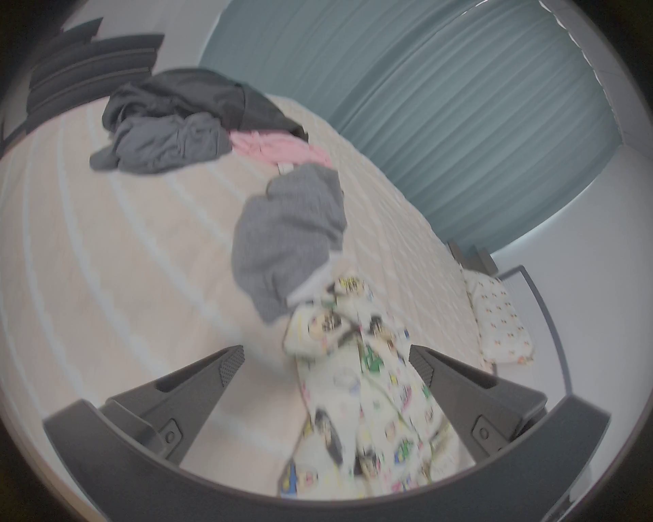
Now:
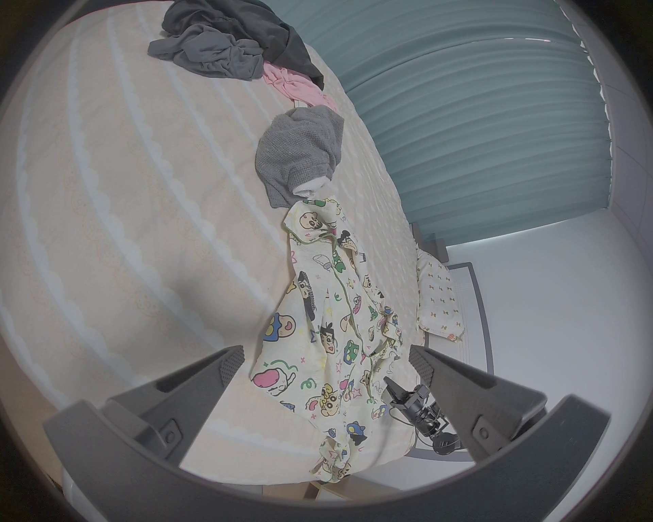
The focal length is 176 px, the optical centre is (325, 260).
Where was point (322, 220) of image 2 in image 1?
[339, 315]
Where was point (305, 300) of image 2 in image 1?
[328, 445]
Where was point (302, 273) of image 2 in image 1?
[319, 411]
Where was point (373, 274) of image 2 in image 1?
[422, 338]
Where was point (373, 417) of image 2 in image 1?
hidden
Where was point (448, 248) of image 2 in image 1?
[493, 256]
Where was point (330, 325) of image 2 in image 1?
[368, 449]
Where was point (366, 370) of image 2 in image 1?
[424, 458]
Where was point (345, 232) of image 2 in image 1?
[374, 318]
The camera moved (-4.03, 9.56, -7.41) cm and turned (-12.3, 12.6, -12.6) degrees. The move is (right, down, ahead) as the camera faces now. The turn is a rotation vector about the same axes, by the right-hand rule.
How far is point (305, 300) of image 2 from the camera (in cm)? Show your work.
Same point in image 1: (328, 445)
Lens distortion: too large to triangulate
Depth by eye: about 23.2 cm
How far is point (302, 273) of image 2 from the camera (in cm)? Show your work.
Same point in image 1: (319, 411)
Lens distortion: too large to triangulate
Depth by eye: about 24.4 cm
